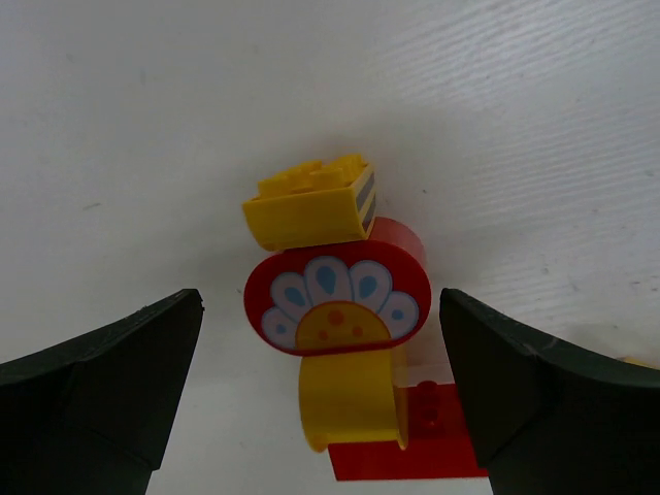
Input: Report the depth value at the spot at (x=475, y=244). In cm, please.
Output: 16.4
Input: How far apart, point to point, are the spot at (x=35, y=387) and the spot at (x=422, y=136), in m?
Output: 0.139
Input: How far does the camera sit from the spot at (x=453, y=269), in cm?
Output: 16.9
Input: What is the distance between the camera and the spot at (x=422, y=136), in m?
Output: 0.155
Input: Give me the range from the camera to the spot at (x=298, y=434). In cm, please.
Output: 21.3
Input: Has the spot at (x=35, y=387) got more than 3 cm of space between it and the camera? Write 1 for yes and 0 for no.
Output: 1
